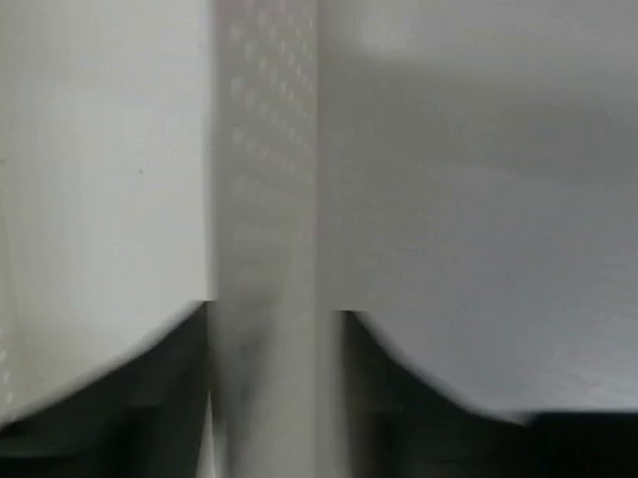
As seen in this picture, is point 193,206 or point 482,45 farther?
point 193,206

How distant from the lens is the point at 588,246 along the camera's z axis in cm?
20.0

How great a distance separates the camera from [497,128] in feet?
0.636

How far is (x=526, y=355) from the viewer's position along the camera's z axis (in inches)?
8.46

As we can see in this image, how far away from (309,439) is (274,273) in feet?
0.289

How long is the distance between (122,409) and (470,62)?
0.489 feet

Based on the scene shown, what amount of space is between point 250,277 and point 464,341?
10.2 cm

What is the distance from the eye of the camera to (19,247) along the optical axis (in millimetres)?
236

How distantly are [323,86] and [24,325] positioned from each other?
15.4 centimetres

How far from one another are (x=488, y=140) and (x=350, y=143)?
0.043 m

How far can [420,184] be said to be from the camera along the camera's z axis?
0.203 meters

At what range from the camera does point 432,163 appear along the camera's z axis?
200mm

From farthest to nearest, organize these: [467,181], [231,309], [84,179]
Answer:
[84,179], [467,181], [231,309]

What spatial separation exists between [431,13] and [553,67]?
3.9cm

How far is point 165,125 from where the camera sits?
21.1 cm

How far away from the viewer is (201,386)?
105mm

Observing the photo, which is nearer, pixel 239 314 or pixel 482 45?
pixel 239 314

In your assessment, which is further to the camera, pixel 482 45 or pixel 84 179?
pixel 84 179

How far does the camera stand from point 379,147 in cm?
20.2

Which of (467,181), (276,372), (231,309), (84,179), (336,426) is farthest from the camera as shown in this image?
(84,179)

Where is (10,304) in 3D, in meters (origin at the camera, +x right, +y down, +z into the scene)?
(-0.122, 0.026, 0.241)

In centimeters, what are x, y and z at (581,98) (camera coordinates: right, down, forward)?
(7.8, -4.2, 18.7)

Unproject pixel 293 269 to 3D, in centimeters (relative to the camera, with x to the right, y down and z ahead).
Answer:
(-0.8, 0.9, 18.7)
